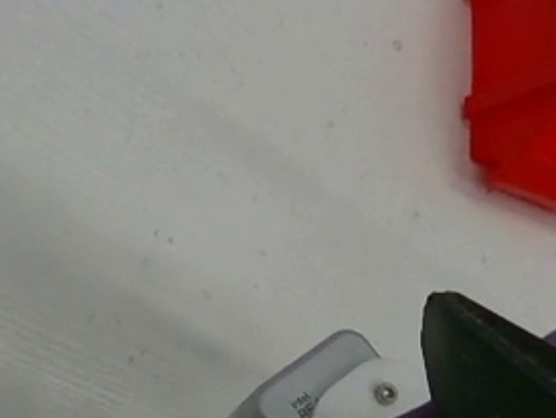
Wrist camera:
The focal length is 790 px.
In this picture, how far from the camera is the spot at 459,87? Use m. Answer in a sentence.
The distance between the lens and the spot at 459,87 is 0.519 m.
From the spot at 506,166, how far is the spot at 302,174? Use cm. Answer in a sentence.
The distance separating the spot at 506,166 and the spot at 302,174 is roughly 14.0 cm.
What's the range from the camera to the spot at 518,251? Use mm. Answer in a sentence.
The depth of the spot at 518,251 is 519 mm.
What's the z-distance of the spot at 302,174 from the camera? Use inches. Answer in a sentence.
Seen from the camera, the spot at 302,174 lies at a depth of 16.6 in.
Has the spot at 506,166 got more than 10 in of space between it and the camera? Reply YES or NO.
YES
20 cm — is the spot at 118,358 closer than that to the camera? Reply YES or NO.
NO
